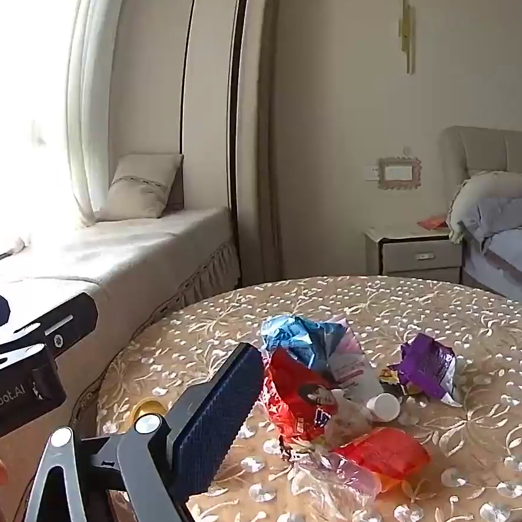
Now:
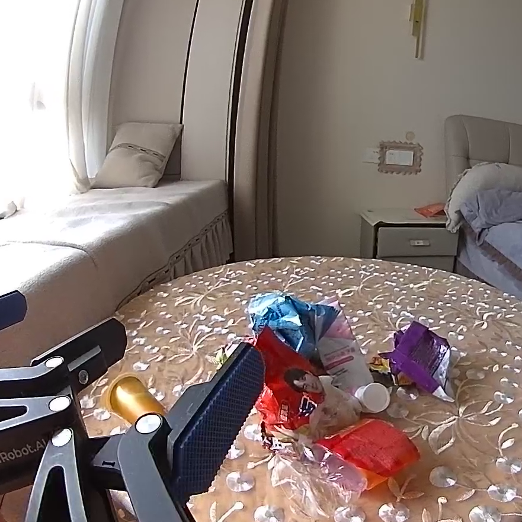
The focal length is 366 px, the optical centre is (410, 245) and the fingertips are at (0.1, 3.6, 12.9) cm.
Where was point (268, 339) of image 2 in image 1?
[282, 359]
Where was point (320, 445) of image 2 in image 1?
[336, 454]
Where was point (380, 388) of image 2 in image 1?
[390, 398]
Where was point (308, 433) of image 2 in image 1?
[324, 443]
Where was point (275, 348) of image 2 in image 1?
[289, 366]
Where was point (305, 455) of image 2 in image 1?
[322, 464]
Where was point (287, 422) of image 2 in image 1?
[303, 433]
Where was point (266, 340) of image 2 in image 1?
[280, 360]
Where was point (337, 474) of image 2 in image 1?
[353, 479]
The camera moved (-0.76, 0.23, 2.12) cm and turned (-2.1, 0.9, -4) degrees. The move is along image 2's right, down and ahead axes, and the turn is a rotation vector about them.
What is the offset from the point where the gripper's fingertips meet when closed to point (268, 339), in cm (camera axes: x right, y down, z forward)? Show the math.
In image 1: (282, 359)
Lens distortion: too large to triangulate
Estimated depth ~ 28.1 cm
Right of the camera ~ -11.8 cm
Down from the camera ~ 7.8 cm
From the fingertips = (right, down, depth) - fingertips = (-11.8, 7.8, 28.1) - (0.1, 3.6, 12.9) = (-11.9, 4.2, 15.2) cm
Between the fingers? no
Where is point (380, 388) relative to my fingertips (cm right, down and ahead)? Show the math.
In image 1: (390, 398)
Lens distortion: small
Corrected for the turn = (390, 398) rotated by (2.1, -0.9, 4) degrees = (375, 381)
Shift in y = 381 - 388 = -7 px, too small to triangulate
Estimated depth ~ 34.8 cm
Right of the camera ~ -3.0 cm
Down from the camera ~ 14.4 cm
From the fingertips = (right, down, depth) - fingertips = (-3.0, 14.4, 34.8) - (0.1, 3.6, 12.9) = (-3.1, 10.8, 21.9) cm
Between the fingers? no
